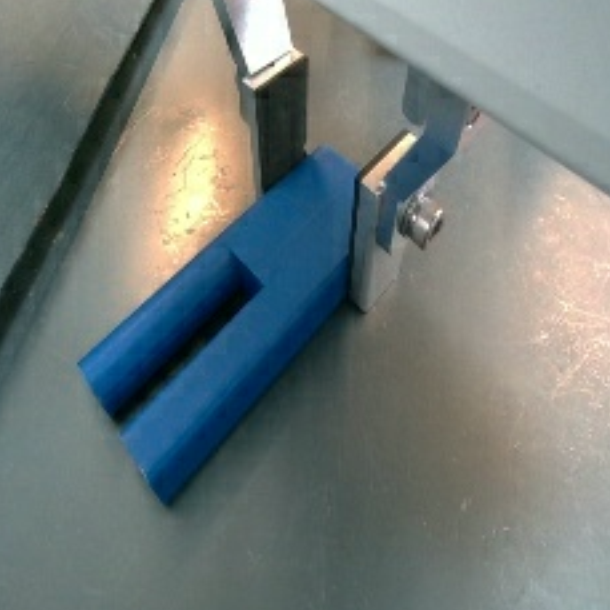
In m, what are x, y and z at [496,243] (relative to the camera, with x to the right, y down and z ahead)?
(0.070, -0.017, 0.151)

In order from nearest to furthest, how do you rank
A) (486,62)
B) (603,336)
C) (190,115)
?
(486,62)
(603,336)
(190,115)

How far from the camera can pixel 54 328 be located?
13.6cm

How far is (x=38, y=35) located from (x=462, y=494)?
0.196m

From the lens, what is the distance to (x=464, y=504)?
109mm

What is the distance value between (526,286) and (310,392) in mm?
80

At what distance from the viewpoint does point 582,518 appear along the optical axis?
10.7 centimetres

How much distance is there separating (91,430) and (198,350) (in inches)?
1.47

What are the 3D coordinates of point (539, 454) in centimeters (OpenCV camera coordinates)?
(6.6, 3.1, 11.5)

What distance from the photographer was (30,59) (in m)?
0.159

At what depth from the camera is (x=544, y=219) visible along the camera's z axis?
15.7cm

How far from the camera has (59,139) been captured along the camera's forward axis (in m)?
0.158

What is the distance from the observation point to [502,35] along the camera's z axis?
63 mm

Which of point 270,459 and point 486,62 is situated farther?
point 270,459

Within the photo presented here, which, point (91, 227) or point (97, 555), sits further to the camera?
point (91, 227)

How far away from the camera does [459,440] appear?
117 millimetres

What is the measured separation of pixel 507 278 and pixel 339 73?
111 millimetres

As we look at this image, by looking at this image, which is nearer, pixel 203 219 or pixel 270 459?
pixel 270 459

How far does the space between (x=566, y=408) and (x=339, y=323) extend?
7.0 centimetres

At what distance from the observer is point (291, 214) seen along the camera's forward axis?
0.149 meters

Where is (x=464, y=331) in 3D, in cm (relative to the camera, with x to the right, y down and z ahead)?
(5.2, 0.6, 13.4)

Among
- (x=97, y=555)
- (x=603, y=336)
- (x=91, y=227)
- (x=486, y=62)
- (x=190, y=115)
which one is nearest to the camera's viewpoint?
(x=486, y=62)

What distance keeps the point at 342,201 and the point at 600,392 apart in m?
0.094
